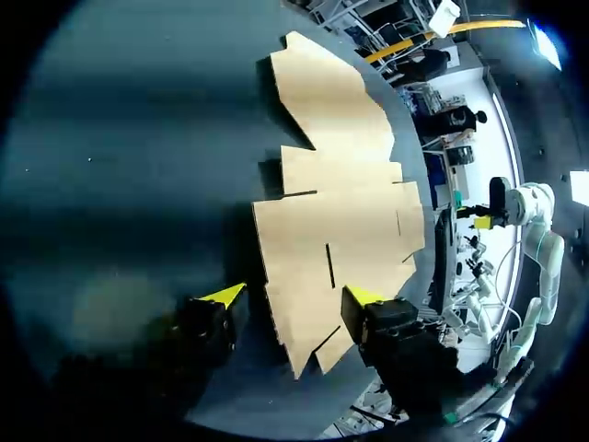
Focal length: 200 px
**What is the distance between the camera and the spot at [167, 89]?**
0.089 m

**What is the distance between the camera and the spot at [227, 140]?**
0.120 m

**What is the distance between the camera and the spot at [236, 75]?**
0.125 m

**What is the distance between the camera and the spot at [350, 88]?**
0.238 m

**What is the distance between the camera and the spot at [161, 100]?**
0.087 m

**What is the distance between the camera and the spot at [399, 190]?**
0.311 m

